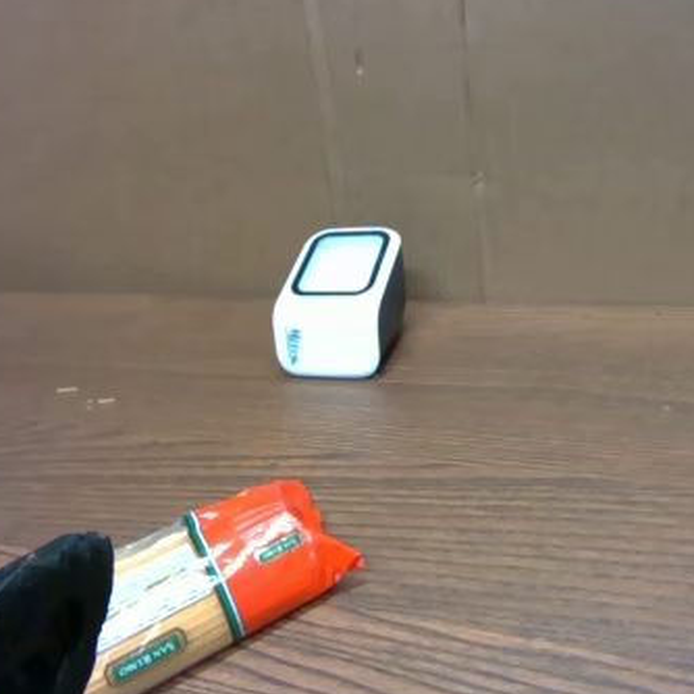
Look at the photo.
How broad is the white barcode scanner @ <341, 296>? 4.2 inches
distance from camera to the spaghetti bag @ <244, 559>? 12.6 inches
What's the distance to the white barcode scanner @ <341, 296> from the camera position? 21.2 inches
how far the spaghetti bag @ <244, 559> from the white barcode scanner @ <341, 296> 10.1 inches
